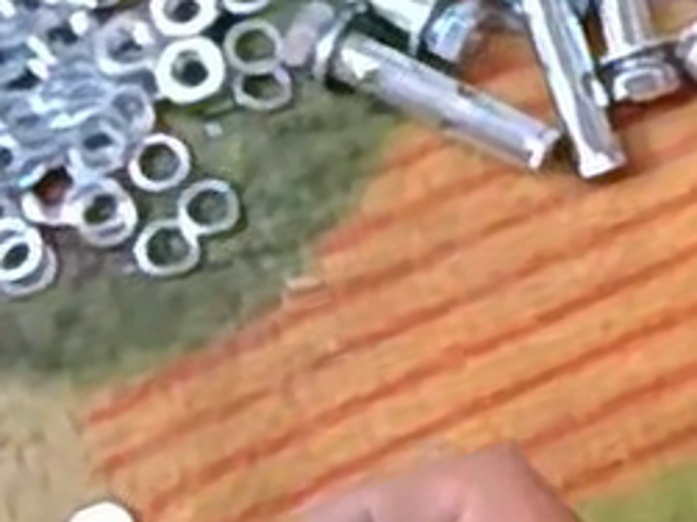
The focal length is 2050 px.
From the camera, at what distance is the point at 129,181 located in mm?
406

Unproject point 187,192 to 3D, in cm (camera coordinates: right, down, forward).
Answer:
(-3.1, -1.3, 40.6)

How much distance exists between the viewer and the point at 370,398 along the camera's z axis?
39.1cm

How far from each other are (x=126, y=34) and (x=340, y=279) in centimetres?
6.6

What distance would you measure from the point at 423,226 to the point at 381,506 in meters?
0.097

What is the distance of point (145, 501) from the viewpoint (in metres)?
0.388

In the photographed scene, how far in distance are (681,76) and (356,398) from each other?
0.091 meters

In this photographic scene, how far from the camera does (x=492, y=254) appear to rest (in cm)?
39.7

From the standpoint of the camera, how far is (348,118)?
0.408 meters

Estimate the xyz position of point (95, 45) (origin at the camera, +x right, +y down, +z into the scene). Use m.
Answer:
(-0.050, -0.043, 0.411)

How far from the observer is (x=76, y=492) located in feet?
1.284

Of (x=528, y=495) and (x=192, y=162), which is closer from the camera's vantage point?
(x=528, y=495)

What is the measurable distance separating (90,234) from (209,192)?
0.024 metres

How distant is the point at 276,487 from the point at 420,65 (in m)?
0.086

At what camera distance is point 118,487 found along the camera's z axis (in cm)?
39.0

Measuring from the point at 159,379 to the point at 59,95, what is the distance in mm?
60

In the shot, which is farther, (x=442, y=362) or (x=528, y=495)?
(x=442, y=362)

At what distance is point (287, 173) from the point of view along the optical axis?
40.6 cm

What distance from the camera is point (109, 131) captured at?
40.7 cm

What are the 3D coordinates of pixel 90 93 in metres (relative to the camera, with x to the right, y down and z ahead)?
(-0.050, -0.033, 0.408)
